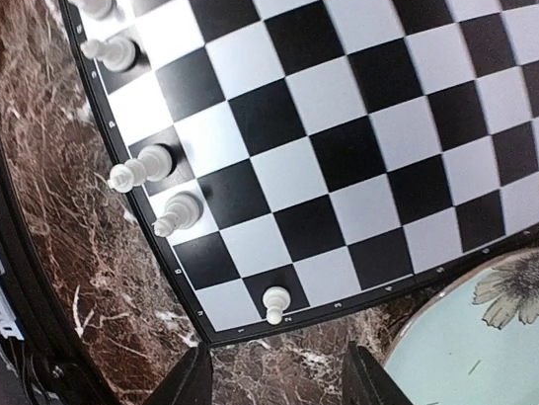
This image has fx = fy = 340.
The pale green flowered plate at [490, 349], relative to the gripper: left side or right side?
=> right
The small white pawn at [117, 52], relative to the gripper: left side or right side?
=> left
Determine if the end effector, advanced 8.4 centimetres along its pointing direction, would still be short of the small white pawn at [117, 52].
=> yes
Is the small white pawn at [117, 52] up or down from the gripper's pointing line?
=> up
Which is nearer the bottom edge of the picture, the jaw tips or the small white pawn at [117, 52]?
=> the jaw tips
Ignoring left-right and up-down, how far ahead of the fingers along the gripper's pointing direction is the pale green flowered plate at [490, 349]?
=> 7 centimetres
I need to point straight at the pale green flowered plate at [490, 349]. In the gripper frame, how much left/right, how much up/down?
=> right: 16 centimetres, then down: 11 centimetres
